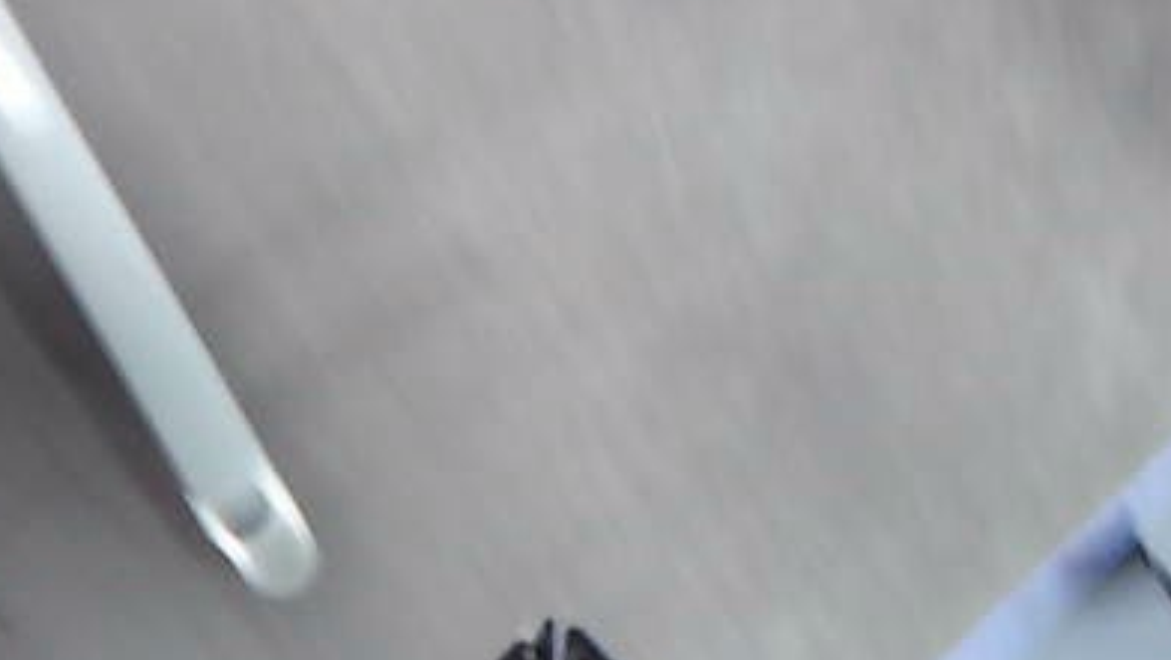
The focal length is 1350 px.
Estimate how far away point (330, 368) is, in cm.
32.5
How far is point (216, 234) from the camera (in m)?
0.329
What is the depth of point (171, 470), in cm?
30.9
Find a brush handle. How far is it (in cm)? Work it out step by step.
Pixel: (243, 506)
Opposite edges: (55, 260), (130, 217)
Apparent size = √((130 - 55)² + (260 - 217)²) = 86 px
True size ≈ 1.9 cm
Distance from the camera = focal length × true size / apparent size = 1350 × 1.9 / 86 = 29.8 cm
